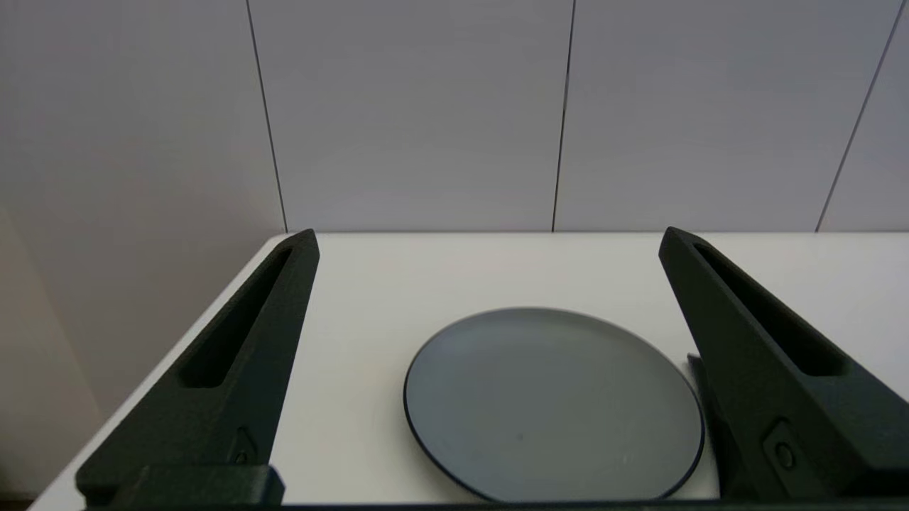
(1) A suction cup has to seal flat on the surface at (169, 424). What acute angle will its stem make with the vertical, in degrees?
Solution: 3
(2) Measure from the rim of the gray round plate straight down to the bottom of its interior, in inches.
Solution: 0.7
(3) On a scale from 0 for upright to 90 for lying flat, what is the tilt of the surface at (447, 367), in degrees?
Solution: 73
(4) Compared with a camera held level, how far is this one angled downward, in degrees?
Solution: 26
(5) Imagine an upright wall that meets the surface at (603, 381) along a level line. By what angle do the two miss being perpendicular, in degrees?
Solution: 7
